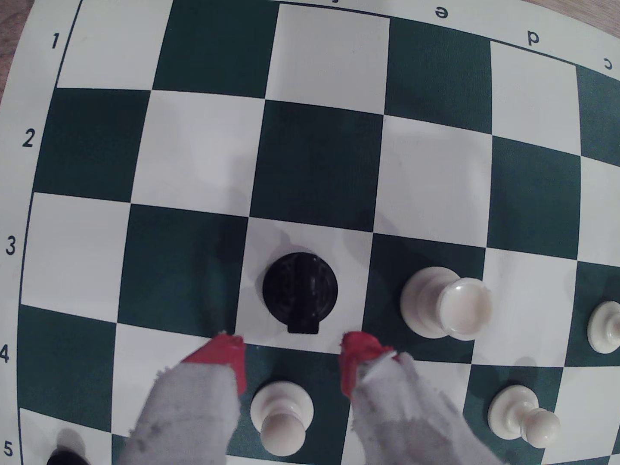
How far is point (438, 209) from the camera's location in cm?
16.0

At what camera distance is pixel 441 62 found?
0.164 m

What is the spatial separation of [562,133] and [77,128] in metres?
0.165

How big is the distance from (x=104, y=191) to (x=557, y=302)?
5.98 inches

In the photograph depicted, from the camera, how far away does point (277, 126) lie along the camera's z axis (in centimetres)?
16.0

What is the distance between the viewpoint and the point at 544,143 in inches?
6.44

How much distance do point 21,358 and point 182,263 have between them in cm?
6.7

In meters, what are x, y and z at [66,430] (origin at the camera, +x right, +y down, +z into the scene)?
(-0.080, 0.066, 0.149)

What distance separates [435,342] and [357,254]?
0.120 feet

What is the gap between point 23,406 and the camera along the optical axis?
0.487 feet

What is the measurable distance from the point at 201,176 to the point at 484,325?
9.2cm

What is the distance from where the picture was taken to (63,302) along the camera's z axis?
0.152 m

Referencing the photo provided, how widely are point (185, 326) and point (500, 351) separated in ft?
0.325

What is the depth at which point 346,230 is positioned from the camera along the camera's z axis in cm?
15.8

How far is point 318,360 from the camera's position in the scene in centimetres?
15.4

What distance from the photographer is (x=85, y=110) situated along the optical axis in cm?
15.7

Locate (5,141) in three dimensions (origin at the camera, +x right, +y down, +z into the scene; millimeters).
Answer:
(-106, -33, 155)

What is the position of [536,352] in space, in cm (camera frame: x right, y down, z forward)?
(7.6, 3.9, 15.8)
